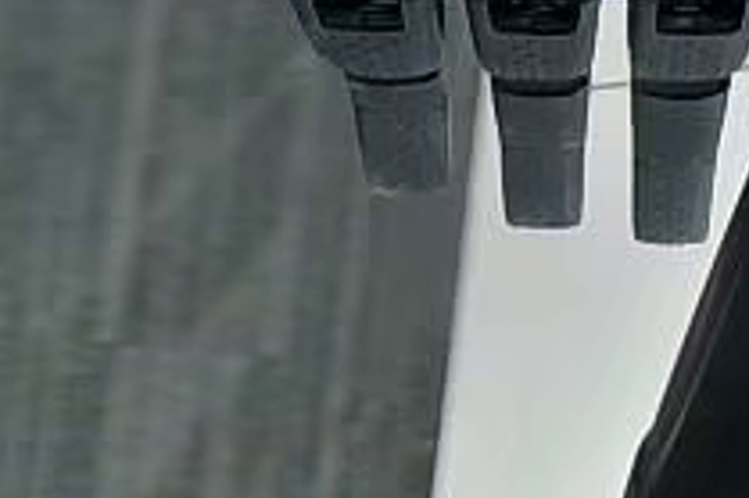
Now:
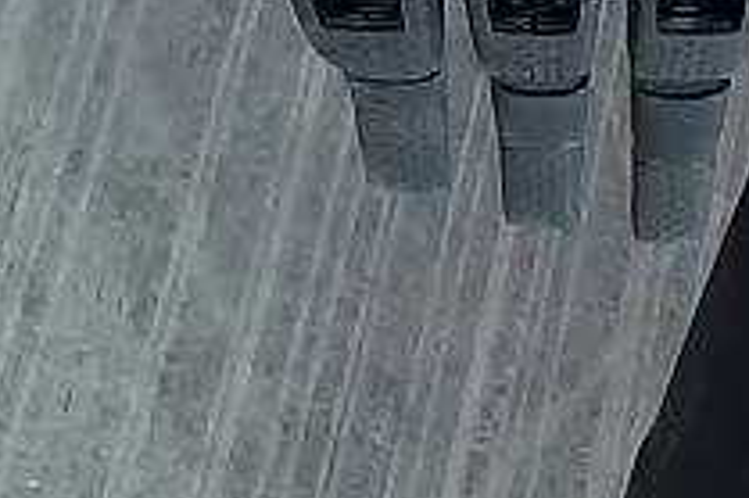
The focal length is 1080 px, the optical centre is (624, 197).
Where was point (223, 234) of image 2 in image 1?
out of view
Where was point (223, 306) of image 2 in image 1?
out of view
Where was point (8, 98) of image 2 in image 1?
out of view
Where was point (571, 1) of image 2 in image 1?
on the gripper
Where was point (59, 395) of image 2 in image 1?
out of view
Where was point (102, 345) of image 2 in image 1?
out of view
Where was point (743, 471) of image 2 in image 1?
on the gripper
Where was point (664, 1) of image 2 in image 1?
on the gripper
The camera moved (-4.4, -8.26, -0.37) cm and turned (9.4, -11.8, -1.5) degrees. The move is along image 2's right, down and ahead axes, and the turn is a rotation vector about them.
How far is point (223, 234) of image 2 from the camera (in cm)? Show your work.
Match in image 1: out of view, so can't triangulate
Depth ≈ 60.3 cm
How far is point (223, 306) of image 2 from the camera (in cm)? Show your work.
Match in image 1: out of view, so can't triangulate
Depth ≈ 60.0 cm
